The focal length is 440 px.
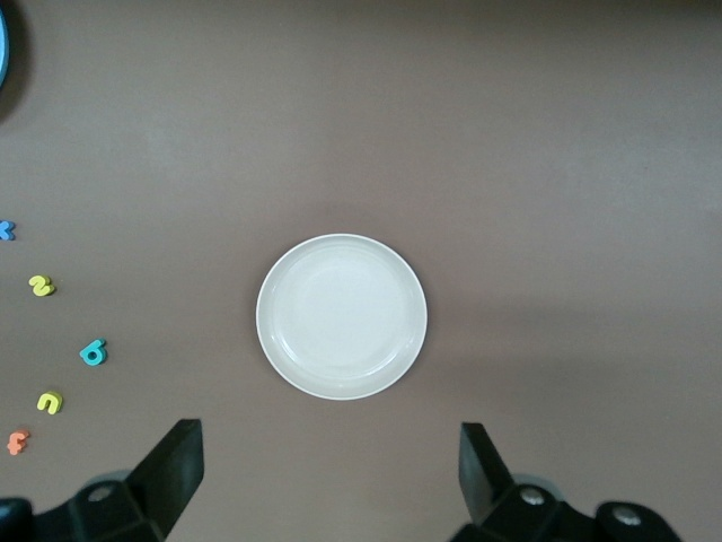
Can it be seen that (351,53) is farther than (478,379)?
No

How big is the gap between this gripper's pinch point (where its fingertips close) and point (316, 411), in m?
0.41

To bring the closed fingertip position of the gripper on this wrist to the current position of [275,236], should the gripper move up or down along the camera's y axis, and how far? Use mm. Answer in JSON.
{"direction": "up", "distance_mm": 103}

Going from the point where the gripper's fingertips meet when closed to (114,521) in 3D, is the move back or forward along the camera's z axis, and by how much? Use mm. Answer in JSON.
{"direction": "back", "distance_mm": 67}

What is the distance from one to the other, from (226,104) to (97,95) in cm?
14.8

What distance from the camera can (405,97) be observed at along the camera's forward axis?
0.50 meters

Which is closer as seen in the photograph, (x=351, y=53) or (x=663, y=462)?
(x=351, y=53)

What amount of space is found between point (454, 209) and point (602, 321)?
23.2 centimetres

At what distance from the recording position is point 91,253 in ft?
1.71

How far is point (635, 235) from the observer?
51.9 cm

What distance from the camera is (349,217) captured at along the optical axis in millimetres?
516

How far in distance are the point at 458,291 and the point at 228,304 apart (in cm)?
27.9

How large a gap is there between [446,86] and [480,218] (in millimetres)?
156

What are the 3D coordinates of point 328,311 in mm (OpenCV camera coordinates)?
(-42, 46, 525)

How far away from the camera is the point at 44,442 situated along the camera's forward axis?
0.55 meters

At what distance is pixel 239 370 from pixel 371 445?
0.19 meters

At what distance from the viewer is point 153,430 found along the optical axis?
21.75 inches

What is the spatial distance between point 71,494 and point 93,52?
548mm

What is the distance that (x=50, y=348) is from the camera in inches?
21.15

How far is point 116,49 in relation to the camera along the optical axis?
490 millimetres

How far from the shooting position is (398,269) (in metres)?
0.51

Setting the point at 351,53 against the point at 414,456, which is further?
the point at 414,456

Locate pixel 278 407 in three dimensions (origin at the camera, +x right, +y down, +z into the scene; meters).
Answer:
(-0.108, 0.169, 0.548)

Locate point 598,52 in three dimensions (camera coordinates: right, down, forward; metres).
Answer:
(0.267, -0.250, 0.491)

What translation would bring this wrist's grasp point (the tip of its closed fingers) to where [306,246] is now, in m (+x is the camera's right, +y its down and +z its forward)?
(-0.055, -0.090, 0.338)
